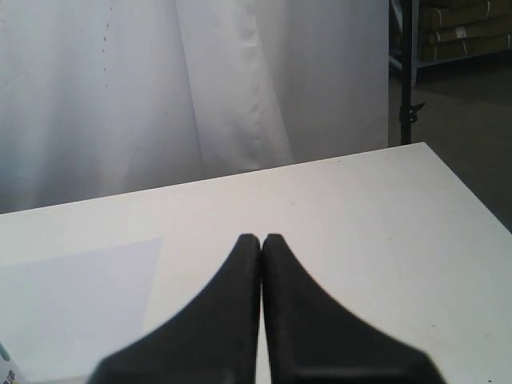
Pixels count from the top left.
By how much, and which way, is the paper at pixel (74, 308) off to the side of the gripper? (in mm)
Left 208 millimetres.
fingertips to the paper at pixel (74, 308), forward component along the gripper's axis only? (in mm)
279 millimetres.
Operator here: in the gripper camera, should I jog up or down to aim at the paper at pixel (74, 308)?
Down.
